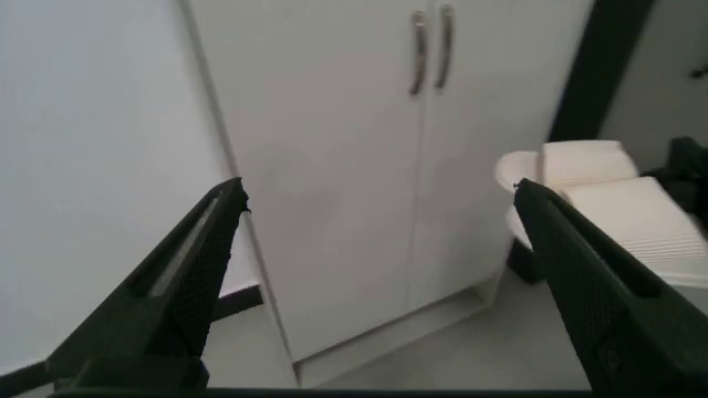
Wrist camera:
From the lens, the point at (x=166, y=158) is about 57.7 cm away.
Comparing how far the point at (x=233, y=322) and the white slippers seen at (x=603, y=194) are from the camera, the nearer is the white slippers seen at (x=603, y=194).
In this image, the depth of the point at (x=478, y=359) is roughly 79.8 cm.
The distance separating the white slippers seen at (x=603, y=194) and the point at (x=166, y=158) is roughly 58.2 cm.
